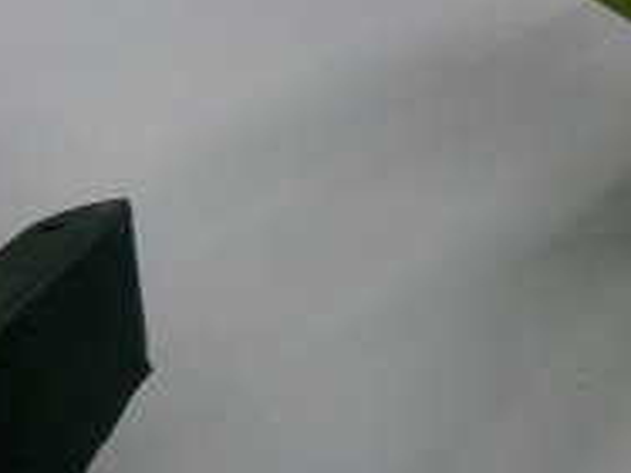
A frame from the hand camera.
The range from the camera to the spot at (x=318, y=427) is 20 centimetres.
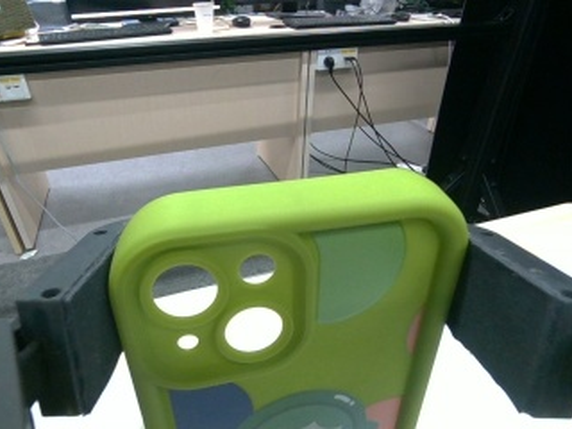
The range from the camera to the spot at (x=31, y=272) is 140 centimetres.
